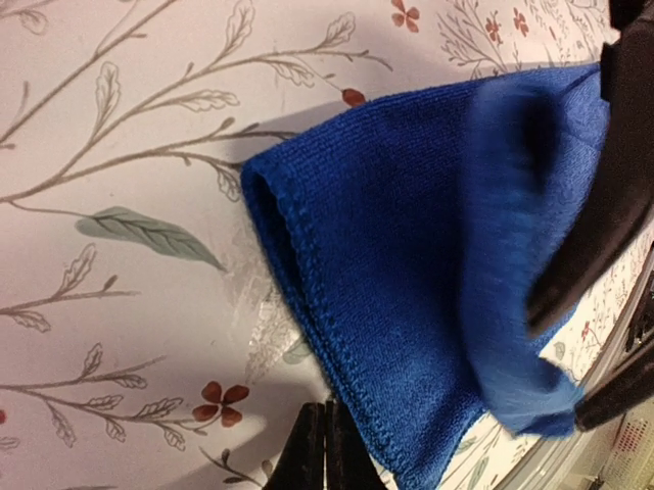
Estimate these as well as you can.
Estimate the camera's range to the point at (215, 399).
8.0 centimeters.

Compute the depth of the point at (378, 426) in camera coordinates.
10.1 centimeters.

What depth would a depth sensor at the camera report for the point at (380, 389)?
10.0 centimeters.

